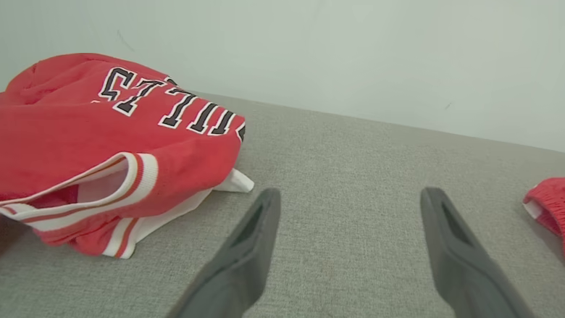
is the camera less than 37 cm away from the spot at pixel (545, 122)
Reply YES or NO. NO
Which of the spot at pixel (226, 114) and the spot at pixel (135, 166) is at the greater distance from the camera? the spot at pixel (226, 114)
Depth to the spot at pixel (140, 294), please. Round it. 21 cm
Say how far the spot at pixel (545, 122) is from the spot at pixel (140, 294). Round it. 75 cm
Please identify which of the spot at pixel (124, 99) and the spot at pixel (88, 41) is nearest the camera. the spot at pixel (124, 99)
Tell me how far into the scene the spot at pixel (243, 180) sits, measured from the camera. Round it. 29 cm
